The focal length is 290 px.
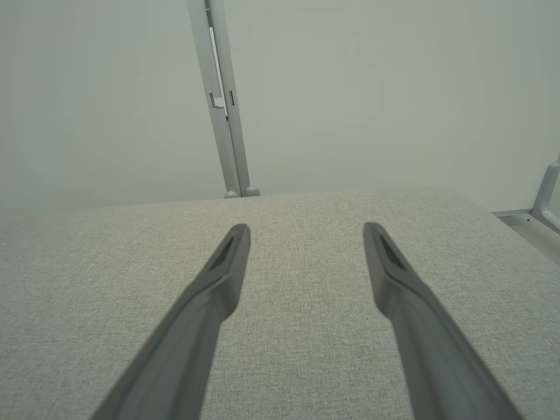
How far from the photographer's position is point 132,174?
2.492ft

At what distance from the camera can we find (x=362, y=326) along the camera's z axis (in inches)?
9.15

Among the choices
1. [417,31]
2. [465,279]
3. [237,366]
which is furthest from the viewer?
[417,31]

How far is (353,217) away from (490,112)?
0.58m

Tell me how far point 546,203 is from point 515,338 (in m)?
0.83

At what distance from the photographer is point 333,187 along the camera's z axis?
0.79 m

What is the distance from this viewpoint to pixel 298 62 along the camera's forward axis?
64.0 centimetres

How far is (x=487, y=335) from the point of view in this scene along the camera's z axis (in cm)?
21.7

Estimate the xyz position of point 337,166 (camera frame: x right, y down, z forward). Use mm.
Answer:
(154, -115, 756)

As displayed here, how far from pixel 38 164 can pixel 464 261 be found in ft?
3.10

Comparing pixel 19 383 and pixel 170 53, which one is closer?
pixel 19 383

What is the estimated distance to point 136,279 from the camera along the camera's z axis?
0.990ft

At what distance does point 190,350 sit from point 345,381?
17.2 cm

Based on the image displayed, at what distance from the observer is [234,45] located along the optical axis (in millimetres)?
627

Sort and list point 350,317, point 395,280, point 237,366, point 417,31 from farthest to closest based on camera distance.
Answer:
point 417,31, point 350,317, point 237,366, point 395,280

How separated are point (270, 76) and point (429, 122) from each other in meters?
0.41

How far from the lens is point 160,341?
0.210 feet

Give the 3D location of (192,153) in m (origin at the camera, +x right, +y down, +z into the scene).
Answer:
(-0.217, -0.143, 0.733)

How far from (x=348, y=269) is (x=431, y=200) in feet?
0.69

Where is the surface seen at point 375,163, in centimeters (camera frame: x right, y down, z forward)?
(25.6, -12.3, 75.0)

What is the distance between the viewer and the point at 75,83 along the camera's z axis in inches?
25.84

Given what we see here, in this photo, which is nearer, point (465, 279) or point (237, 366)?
point (237, 366)

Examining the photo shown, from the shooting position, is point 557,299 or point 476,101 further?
point 476,101
